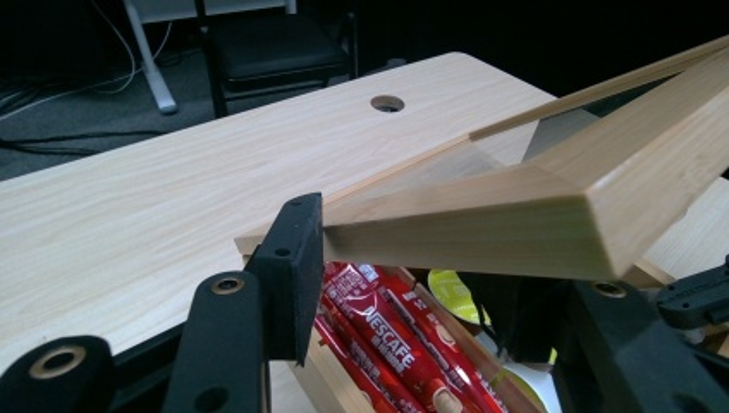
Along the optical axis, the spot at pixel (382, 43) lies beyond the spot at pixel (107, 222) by sixty-one inches.
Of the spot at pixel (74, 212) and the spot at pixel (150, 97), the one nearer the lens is the spot at pixel (74, 212).
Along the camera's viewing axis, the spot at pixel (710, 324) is eight inches out.
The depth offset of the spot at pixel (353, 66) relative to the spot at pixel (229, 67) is eleven inches.
